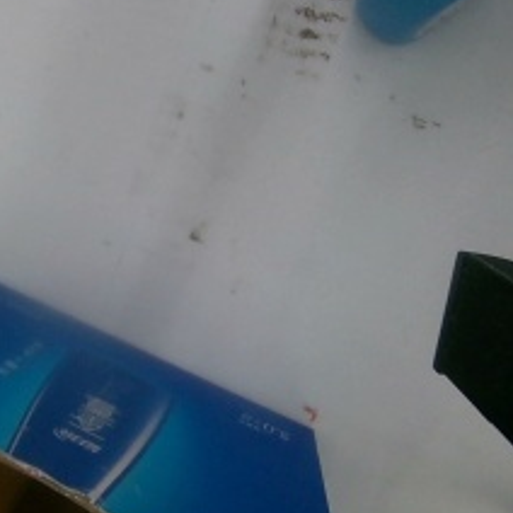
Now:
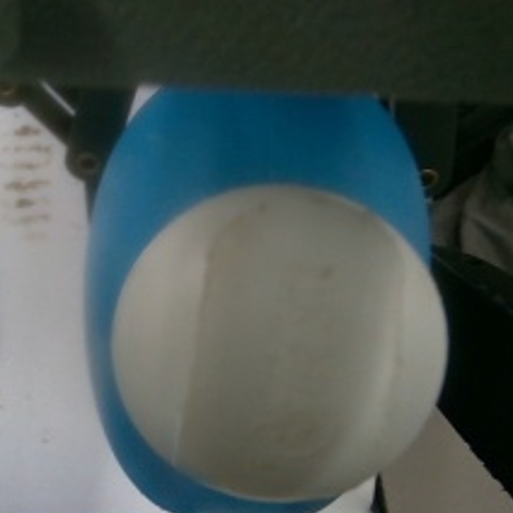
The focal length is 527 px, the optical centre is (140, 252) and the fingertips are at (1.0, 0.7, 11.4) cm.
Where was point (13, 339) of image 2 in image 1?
[242, 177]
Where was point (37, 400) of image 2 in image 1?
[242, 246]
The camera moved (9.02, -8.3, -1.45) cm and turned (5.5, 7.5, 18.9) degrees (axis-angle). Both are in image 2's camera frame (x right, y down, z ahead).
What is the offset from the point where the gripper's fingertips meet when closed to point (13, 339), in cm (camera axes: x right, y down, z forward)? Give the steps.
In image 1: (242, 177)
Lens distortion: small
Corrected for the turn = (242, 177) rotated by (-5.5, -7.5, -18.9) degrees = (152, 211)
Parallax in x = 152 - 13 = 139 px
Pixels from centre = 152 - 140 = 12 px
Depth = (focal length × move right - pixels from centre × move ahead) / parallax = (527 × 9.02 - 12 × (-1.45)) / 139 = (4753.54 - (-17.4)) / 139 = 4770.94 / 139 = 34.3 cm
Right of the camera = (x - centre x) × depth / focal length = (13 - 140) × 34.3 / 527 = -8.3 cm
Down from the camera = (y - centre y) × depth / focal length = (339 - 252) × 34.3 / 527 = 5.7 cm
From the fingertips = (right, down, depth) - fingertips = (-8.3, 5.7, 34.3) - (1.0, 0.7, 11.4) = (-9.3, 5.0, 22.9) cm
Between the fingers? no
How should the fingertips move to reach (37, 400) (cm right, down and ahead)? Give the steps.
In image 1: (242, 246)
Lens distortion: small
Corrected for the turn = (242, 246) rotated by (-5.5, -7.5, -18.9) degrees = (174, 274)
Parallax in x = 174 - 37 = 137 px
Pixels from centre = 174 - 140 = 34 px
Depth = (focal length × move right - pixels from centre × move ahead) / parallax = (527 × 9.02 - 34 × (-1.45)) / 137 = (4753.54 - (-49.3)) / 137 = 4802.84 / 137 = 35.1 cm
Right of the camera = (x - centre x) × depth / focal length = (37 - 140) × 35.1 / 527 = -6.9 cm
Down from the camera = (y - centre y) × depth / focal length = (400 - 252) × 35.1 / 527 = 9.9 cm
From the fingertips = (right, down, depth) - fingertips = (-6.9, 9.9, 35.1) - (1.0, 0.7, 11.4) = (-7.9, 9.2, 23.7) cm
Between the fingers? no
